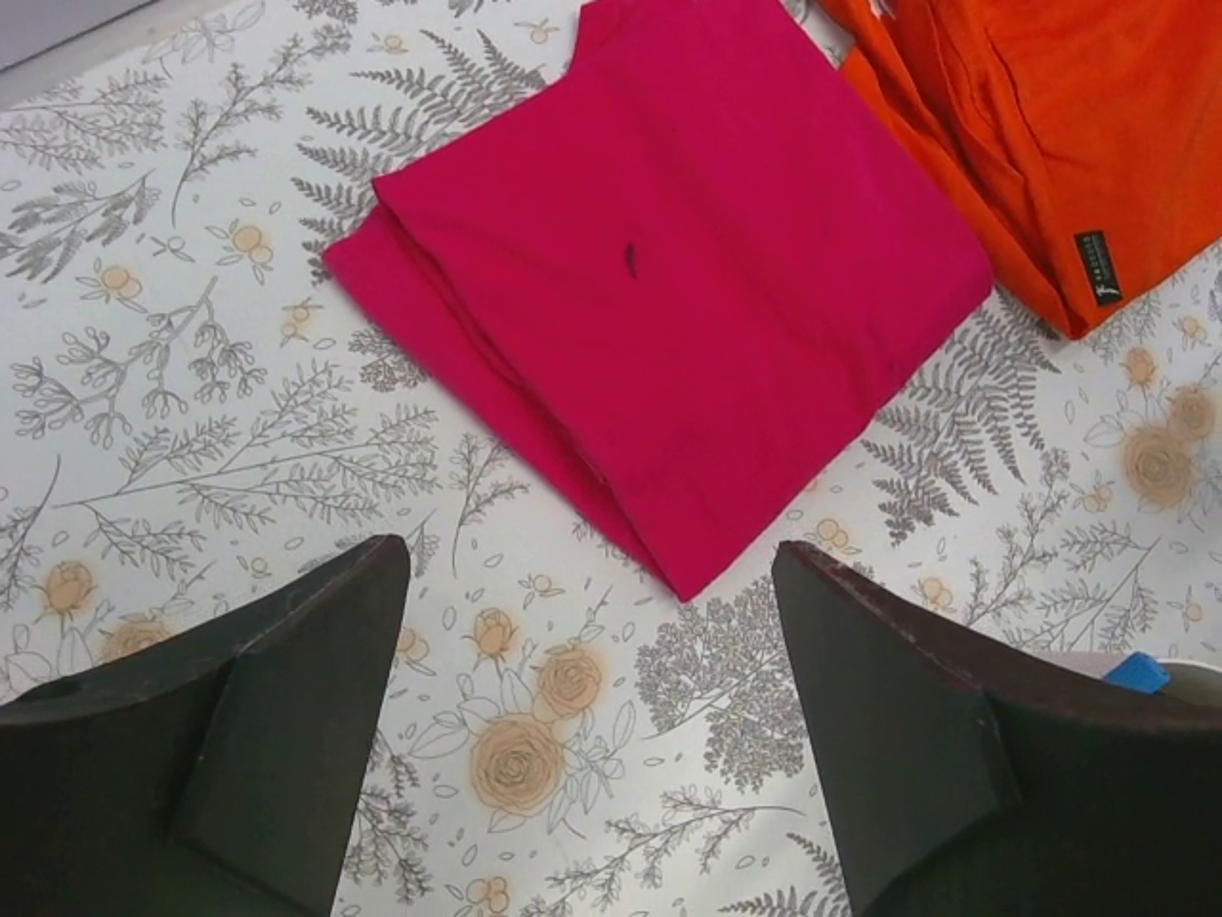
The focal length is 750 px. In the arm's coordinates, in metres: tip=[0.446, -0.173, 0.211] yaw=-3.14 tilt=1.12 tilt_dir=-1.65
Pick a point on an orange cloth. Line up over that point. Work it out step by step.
Orange cloth: at (1062, 119)
Spot straight below the gripper: (519, 604)
Error right in the picture ≈ 0.269 m
Error up in the picture ≈ 0.250 m
Picture right, in the arm's axes = (cos(yaw), sin(yaw)) = (cos(-3.14), sin(-3.14)) = (-1.000, -0.002)
Picture up, in the arm's axes = (-sin(yaw), cos(yaw)) = (0.002, -1.000)
Move = error right * picture right + error up * picture up = 0.269 * (-1.000, -0.002) + 0.250 * (0.002, -1.000) = (-0.269, -0.251) m
Goal = tip + move = (0.446, -0.173) + (-0.269, -0.251) = (0.177, -0.424) m
Distance to move = sqrt((-0.269)^2 + (-0.251)^2) = 0.368 m
Lined up to begin with (within 0.02 m)? 0.368 >= 0.02, so no
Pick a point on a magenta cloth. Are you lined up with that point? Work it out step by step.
Magenta cloth: at (676, 272)
Spot straight below the gripper: (519, 604)
Error right in the picture ≈ 0.066 m
Error up in the picture ≈ 0.151 m
Picture right, in the arm's axes = (cos(yaw), sin(yaw)) = (cos(-3.14), sin(-3.14)) = (-1.000, -0.002)
Picture up, in the arm's axes = (-sin(yaw), cos(yaw)) = (0.002, -1.000)
Move = error right * picture right + error up * picture up = 0.066 * (-1.000, -0.002) + 0.151 * (0.002, -1.000) = (-0.066, -0.151) m
Goal = tip + move = (0.446, -0.173) + (-0.066, -0.151) = (0.380, -0.324) m
Distance to move = sqrt((-0.066)^2 + (-0.151)^2) = 0.165 m
Lined up (within 0.02 m)? 0.165 >= 0.02, so no
